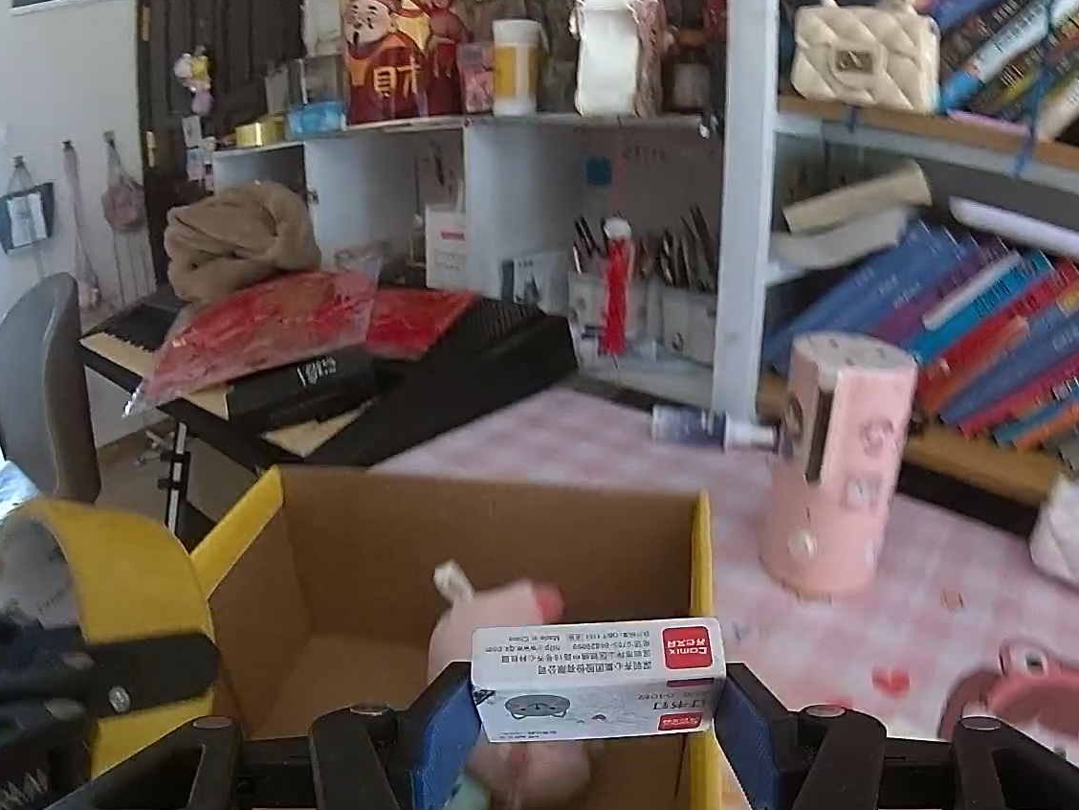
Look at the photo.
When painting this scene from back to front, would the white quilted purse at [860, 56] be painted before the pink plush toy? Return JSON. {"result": "yes"}
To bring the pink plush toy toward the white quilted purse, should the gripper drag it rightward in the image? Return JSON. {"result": "yes"}
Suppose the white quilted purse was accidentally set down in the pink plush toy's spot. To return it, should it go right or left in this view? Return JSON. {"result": "right"}
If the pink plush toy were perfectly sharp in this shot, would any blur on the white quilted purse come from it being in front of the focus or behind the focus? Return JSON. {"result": "behind the focus"}
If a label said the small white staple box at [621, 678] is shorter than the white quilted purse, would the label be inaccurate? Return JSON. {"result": "no"}
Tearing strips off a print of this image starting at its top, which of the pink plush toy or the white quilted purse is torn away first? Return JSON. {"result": "the white quilted purse"}
